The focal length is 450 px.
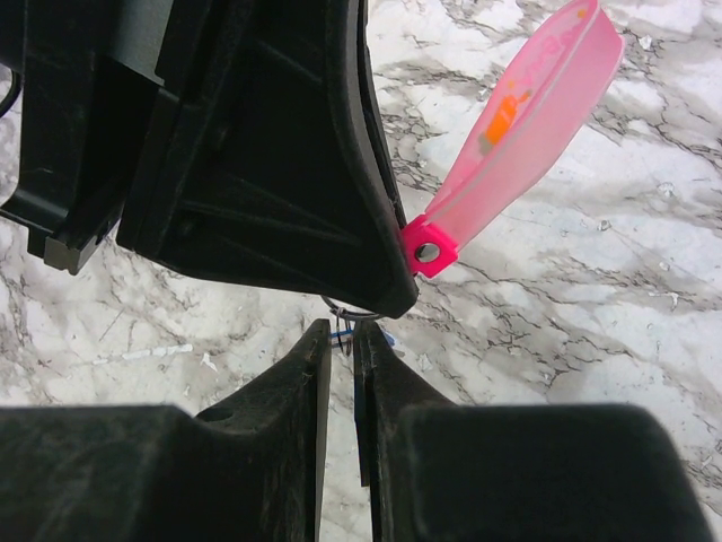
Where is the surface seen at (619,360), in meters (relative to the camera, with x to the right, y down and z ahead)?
(0.149, 0.051, 0.256)

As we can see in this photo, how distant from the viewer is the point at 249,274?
0.12 meters

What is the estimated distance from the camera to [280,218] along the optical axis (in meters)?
0.11

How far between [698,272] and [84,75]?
311 mm

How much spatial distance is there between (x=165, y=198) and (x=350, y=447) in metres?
0.22

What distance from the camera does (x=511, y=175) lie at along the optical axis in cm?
12.8

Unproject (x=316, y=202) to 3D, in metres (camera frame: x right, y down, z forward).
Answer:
(-0.012, -0.018, 0.112)

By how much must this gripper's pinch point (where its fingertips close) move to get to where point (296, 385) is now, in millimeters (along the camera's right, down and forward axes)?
(-7, 5, -59)

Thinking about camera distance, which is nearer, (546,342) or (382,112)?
(546,342)

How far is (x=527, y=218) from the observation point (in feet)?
0.98

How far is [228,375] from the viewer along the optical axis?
316 mm

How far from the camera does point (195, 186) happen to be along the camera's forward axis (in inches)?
3.96

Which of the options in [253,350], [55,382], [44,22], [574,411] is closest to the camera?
[574,411]

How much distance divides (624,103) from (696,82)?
0.153ft

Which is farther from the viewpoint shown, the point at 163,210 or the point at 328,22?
the point at 163,210

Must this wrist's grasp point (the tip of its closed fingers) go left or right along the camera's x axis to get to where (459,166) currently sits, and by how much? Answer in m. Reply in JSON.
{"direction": "right", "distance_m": 0.036}

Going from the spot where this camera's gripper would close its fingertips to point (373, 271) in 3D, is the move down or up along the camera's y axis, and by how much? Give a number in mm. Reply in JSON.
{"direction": "up", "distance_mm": 19}

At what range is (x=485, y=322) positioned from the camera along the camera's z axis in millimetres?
283

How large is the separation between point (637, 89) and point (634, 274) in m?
0.14

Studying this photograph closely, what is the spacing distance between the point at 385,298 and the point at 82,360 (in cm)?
32.2

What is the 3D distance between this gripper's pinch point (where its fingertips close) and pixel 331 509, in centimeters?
17.4

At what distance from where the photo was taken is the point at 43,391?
0.35 m

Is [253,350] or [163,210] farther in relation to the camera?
[253,350]

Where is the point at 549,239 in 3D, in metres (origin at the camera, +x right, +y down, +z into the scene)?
(0.122, -0.022, 0.290)

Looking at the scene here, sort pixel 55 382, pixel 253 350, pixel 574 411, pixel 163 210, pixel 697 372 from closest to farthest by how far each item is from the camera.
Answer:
pixel 574 411
pixel 163 210
pixel 697 372
pixel 253 350
pixel 55 382

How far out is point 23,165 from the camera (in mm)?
82

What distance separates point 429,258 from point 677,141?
25.2 cm
